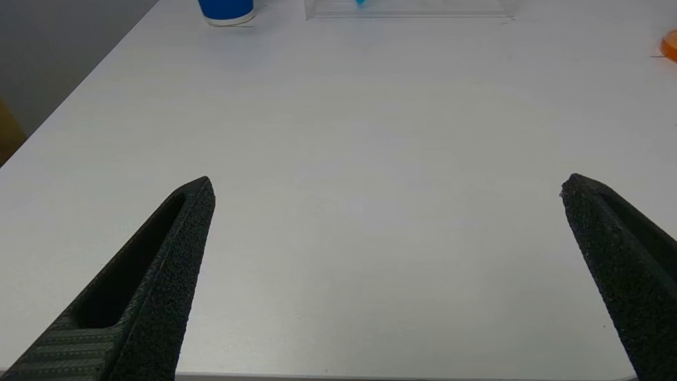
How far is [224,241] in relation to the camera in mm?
274

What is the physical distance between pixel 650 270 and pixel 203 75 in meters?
0.415

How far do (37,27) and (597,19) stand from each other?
887mm

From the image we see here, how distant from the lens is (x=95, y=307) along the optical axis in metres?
0.081

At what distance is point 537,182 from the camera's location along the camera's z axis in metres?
0.296

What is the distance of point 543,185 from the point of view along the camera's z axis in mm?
294

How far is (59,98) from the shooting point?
36.38 inches

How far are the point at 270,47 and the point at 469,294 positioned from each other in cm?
33.8

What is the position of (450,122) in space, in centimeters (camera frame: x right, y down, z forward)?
(8.9, -5.4, 35.2)

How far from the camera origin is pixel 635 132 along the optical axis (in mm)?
332

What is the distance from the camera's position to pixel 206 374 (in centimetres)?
21.3

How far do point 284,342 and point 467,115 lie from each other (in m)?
0.235

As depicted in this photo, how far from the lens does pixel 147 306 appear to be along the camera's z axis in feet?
0.268

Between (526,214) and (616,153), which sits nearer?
(526,214)

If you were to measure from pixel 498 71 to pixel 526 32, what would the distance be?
94 mm

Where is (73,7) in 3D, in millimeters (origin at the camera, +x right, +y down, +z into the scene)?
(-449, -311, 774)

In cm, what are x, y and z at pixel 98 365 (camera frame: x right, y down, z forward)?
(-3.7, 2.7, 6.9)

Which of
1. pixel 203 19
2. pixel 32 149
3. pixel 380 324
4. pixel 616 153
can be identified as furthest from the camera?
pixel 203 19

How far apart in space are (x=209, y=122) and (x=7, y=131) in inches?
79.51

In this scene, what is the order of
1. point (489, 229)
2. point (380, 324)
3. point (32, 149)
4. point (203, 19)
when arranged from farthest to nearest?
point (203, 19) → point (32, 149) → point (489, 229) → point (380, 324)

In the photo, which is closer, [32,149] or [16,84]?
[32,149]

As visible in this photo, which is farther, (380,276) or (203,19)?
(203,19)

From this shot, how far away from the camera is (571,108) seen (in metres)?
0.358
